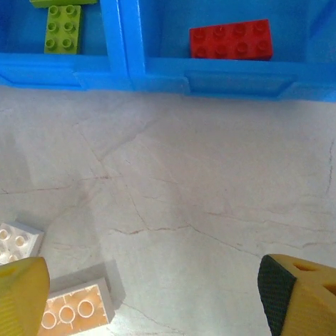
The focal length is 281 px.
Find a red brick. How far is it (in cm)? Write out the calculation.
Pixel: (231, 38)
Endpoints: (190, 39), (271, 39)
Apparent size = 271 - 190 = 81 px
True size ≈ 6.4 cm
Depth = focal length * true size / apparent size = 281 * 6.4 / 81 = 22.2 cm
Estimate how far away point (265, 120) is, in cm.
23.7
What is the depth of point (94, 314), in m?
0.216
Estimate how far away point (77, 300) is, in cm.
22.0
